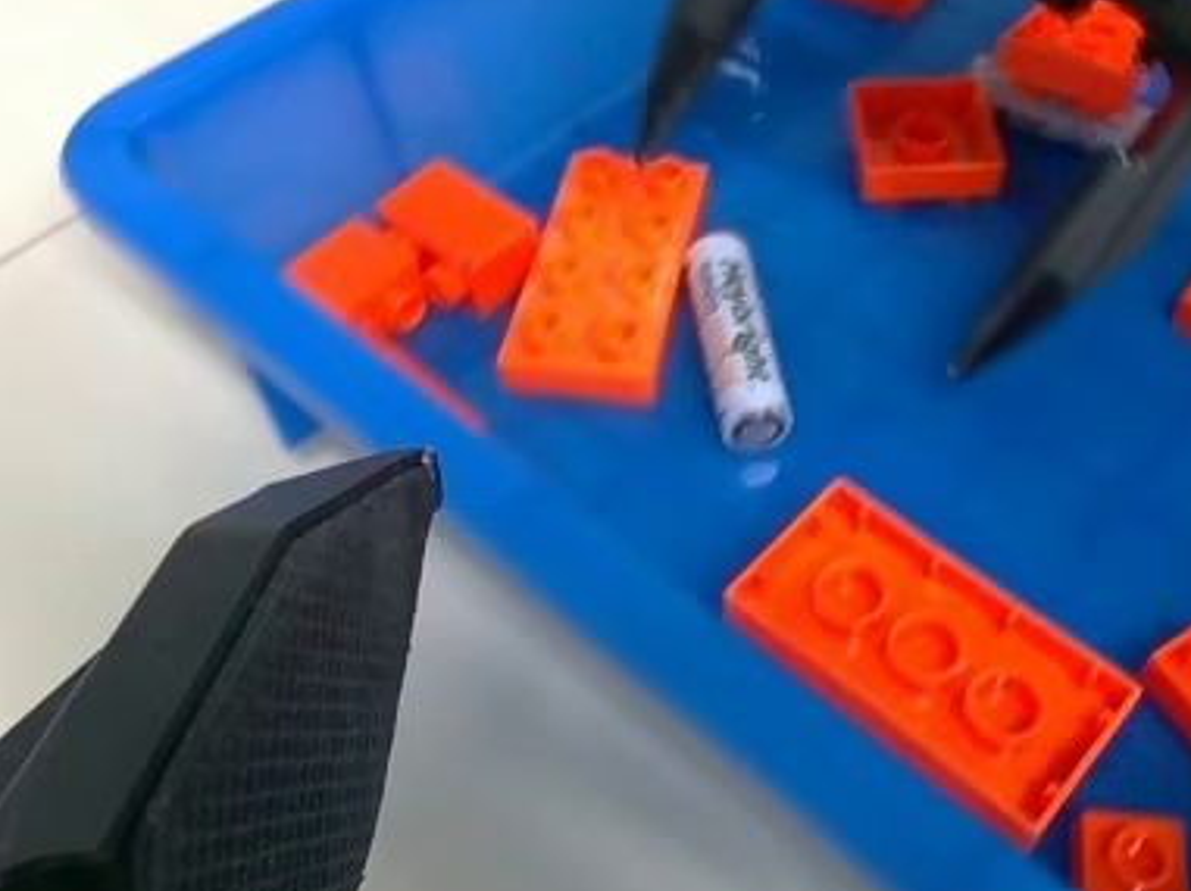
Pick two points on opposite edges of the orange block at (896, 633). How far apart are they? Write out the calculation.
True size ≈ 5.9 cm
Edge pixels: (772, 544), (1087, 770)
Apparent size = √((1087 − 772)² + (770 − 544)²) = 388 px
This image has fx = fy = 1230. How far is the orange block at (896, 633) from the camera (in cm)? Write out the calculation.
Depth = focal length × true size ÷ apparent size = 1230 × 5.9 ÷ 388 = 18.7 cm
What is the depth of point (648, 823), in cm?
19.0
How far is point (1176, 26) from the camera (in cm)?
21.4
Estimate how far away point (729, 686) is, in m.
0.144
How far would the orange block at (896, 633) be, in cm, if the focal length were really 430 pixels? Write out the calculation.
Depth = focal length × true size ÷ apparent size = 430 × 5.9 ÷ 388 = 6.5 cm
